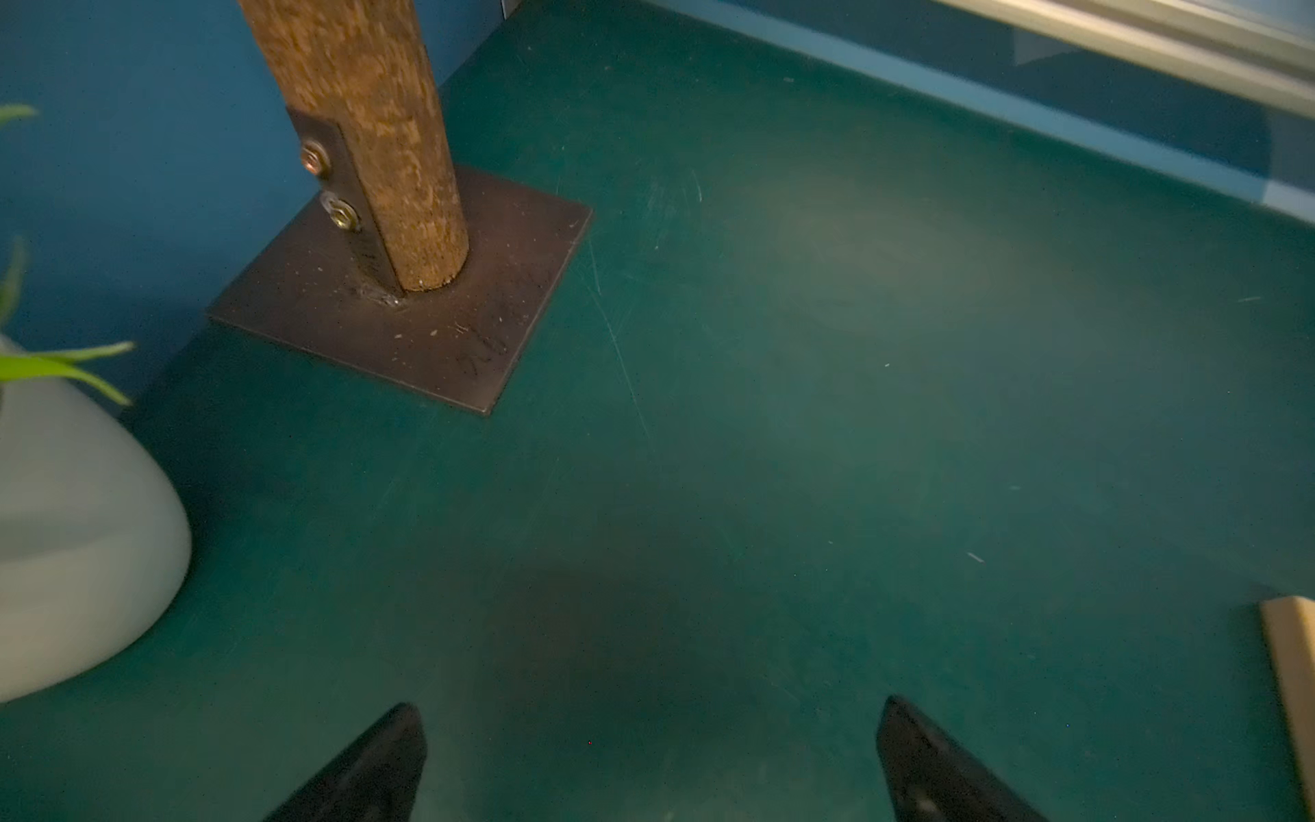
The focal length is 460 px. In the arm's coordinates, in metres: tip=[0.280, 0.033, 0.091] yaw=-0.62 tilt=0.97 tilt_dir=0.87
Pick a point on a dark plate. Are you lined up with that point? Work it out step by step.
Dark plate: pixel (440, 333)
Spot straight below the gripper: (628, 679)
Offset right in the image: about -0.092 m
Offset up in the image: about 0.134 m
Image right, in the arm's axes = (cos(yaw), sin(yaw)) = (cos(-0.62), sin(-0.62)) = (0.814, -0.581)
Image up, in the arm's axes = (-sin(yaw), cos(yaw)) = (0.581, 0.814)
Move = offset right * image right + offset up * image up = -0.092 * (0.814, -0.581) + 0.134 * (0.581, 0.814) = (0.003, 0.163) m
Target = tip + move = (0.280, 0.033) + (0.003, 0.163) = (0.283, 0.196) m
Length of the move = sqrt(0.003^2 + 0.163^2) = 0.163 m
Lined up (within 0.02 m)? 0.163 >= 0.02, so no
